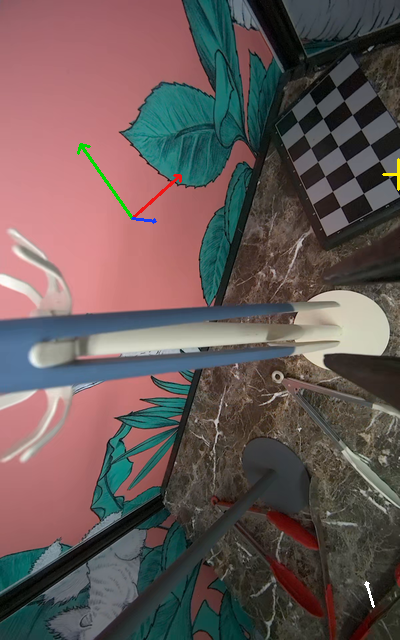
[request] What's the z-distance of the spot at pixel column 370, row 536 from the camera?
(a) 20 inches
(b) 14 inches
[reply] b
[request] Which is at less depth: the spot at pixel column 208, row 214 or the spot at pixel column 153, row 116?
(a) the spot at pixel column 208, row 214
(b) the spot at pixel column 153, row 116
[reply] b
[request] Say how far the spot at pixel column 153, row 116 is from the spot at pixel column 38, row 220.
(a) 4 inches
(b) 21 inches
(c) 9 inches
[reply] c
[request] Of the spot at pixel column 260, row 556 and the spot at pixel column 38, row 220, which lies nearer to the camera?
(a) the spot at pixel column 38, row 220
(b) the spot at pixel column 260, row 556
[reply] a
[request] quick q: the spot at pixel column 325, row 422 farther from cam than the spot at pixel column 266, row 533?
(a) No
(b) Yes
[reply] a
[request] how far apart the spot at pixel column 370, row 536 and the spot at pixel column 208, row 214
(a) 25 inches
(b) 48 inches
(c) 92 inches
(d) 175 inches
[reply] a
